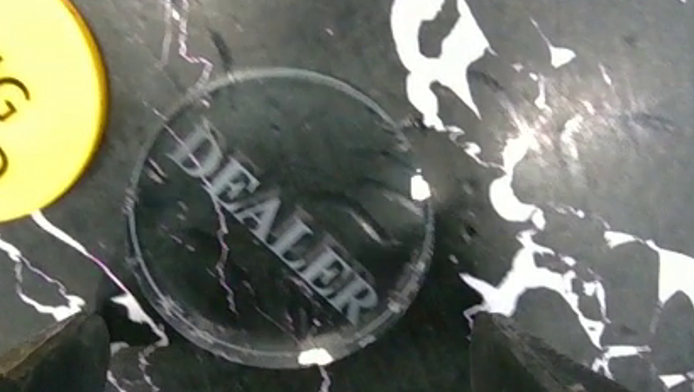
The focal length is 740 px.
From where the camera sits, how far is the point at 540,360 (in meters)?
0.111

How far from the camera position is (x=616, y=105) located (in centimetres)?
14.0

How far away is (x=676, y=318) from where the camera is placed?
0.503 ft

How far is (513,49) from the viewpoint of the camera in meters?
0.136

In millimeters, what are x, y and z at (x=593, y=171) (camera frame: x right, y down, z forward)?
(47, -5, 143)

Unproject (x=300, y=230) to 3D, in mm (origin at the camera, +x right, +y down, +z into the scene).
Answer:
(-9, 7, 144)

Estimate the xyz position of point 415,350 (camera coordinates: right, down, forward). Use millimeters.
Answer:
(14, 33, 153)

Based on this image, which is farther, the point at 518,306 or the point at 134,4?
the point at 518,306

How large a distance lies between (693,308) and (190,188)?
106 millimetres

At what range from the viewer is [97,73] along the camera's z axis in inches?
5.10

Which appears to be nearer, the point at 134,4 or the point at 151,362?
the point at 134,4

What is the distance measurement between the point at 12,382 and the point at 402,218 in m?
0.076

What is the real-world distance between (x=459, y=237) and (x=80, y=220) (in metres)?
0.075

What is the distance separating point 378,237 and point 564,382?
0.054 m

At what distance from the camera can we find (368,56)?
13.6 cm

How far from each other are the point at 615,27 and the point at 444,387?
0.260 feet

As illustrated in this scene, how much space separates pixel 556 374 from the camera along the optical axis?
4.08 inches

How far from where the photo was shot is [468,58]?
0.447ft

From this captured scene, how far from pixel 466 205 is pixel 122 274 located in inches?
2.75

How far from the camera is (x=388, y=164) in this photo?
14.1 cm
